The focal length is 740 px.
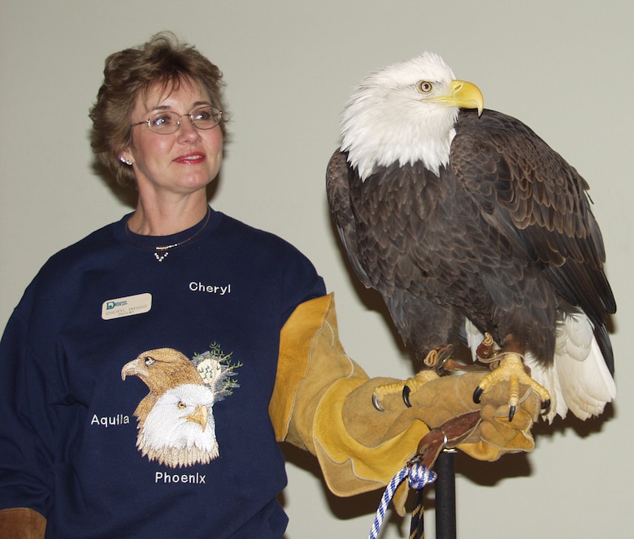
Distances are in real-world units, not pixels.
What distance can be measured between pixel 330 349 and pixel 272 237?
0.42 m

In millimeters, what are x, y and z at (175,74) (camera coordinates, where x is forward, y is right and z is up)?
(2322, -448, 617)

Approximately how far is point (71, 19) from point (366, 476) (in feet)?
8.54

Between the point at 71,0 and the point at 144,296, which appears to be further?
the point at 71,0

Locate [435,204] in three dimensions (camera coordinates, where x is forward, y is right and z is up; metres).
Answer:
(2.21, 0.36, 0.19)

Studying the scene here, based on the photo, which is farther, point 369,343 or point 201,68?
point 369,343

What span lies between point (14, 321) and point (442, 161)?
4.55ft

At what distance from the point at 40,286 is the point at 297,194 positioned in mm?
1339

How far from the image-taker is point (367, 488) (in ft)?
6.88

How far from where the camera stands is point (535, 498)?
3057mm

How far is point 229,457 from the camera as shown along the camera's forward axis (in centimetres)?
208

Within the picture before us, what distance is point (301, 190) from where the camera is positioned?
3.28 meters

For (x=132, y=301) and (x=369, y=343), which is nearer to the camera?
(x=132, y=301)

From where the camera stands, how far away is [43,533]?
209cm

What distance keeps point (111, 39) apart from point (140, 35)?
0.14m

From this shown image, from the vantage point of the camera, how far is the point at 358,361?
10.5 feet

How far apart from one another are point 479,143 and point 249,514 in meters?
1.29

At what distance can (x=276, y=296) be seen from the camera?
7.32 feet

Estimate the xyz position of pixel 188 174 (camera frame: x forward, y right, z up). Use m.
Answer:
(2.23, -0.39, 0.29)

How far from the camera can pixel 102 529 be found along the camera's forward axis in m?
2.02

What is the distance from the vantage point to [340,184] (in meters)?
2.51
